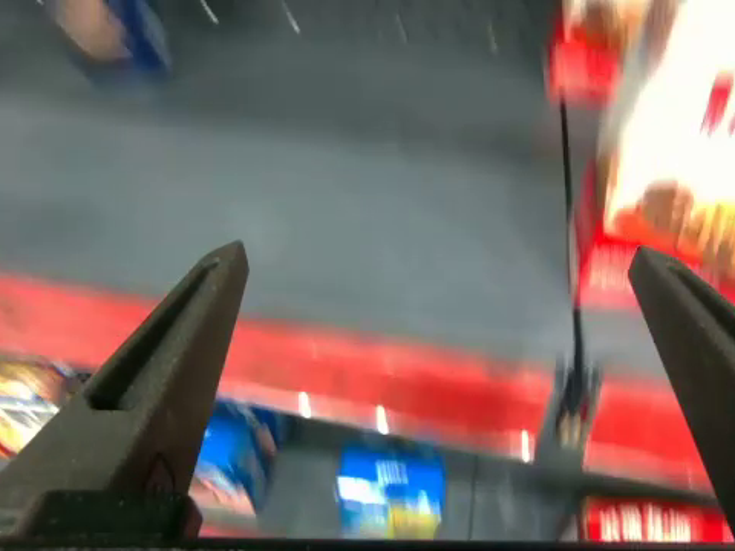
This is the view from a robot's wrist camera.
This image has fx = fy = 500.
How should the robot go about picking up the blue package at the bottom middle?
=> Approach it slowly, keep clear of the shelf edge above it, and grip it gently by its sides so it isn't crushed.
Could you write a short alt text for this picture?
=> A blurry view between two dark gripper fingers of a grey shelf with a red edge and colourful packages around it.
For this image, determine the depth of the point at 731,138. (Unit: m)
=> Approx. 0.163 m.
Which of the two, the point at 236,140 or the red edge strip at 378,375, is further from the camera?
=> The point at 236,140.
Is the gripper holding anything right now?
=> No, nothing is between its fingers.
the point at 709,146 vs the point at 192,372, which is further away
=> The point at 709,146.
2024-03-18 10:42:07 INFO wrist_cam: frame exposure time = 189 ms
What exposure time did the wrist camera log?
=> 189 ms
